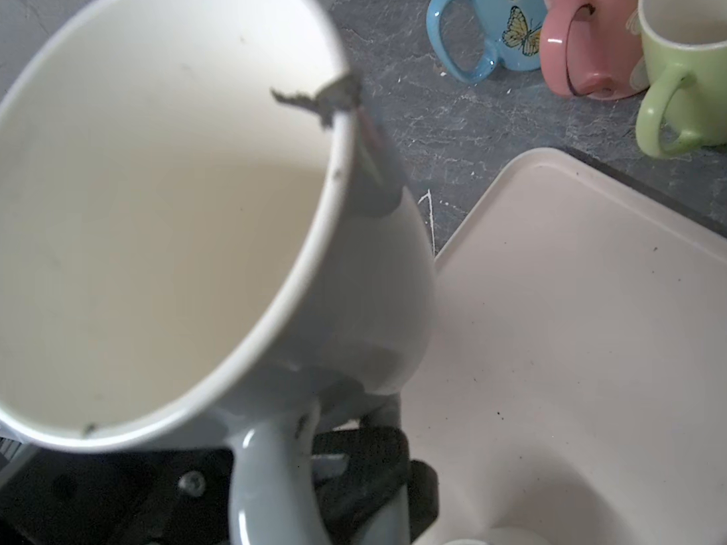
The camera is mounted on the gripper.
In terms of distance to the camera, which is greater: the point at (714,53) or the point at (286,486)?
The point at (714,53)
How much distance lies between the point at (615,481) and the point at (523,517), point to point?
About 6.6 cm
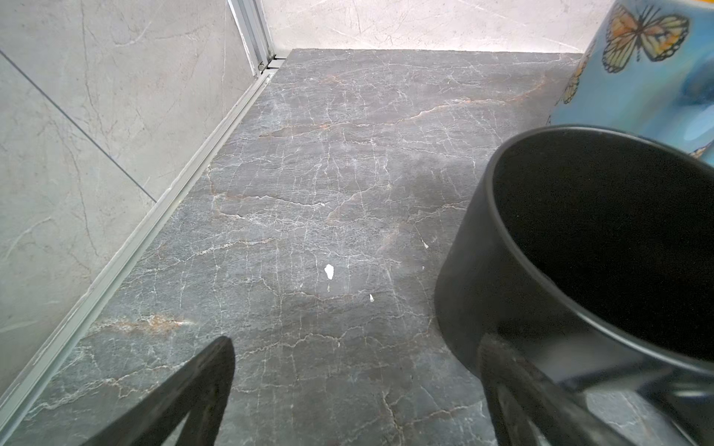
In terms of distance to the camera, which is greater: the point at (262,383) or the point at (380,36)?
The point at (380,36)
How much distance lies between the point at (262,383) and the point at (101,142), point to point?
About 25.1 cm
